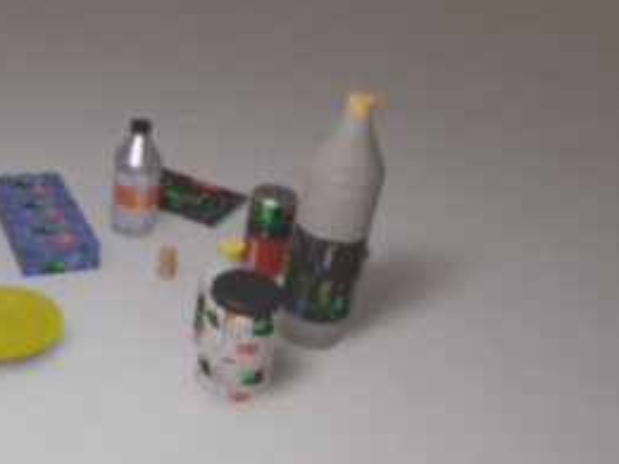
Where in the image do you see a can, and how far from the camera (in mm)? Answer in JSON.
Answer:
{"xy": [270, 229], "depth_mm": 1053}

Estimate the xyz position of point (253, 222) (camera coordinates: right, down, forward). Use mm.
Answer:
(-76, -13, 1058)

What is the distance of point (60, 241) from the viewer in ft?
3.271

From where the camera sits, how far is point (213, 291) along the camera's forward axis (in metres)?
0.805

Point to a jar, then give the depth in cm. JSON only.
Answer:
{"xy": [239, 334], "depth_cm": 79.8}

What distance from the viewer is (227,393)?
2.736 ft

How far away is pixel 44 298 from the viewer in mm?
912

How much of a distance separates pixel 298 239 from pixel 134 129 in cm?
31.8

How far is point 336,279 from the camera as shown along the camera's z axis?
0.921 metres

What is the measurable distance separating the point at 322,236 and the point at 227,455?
0.272 m

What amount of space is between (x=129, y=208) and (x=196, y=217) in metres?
0.132

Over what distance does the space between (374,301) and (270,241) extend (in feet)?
0.559

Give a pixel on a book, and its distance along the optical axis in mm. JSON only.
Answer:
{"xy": [196, 198], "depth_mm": 1261}

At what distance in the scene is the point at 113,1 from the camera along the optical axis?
2.465 meters

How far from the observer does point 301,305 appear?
94.1 cm

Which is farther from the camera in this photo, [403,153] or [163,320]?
[403,153]

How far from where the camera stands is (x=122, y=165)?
107.6 cm

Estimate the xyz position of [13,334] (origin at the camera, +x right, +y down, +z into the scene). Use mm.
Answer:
(-347, 121, 862)
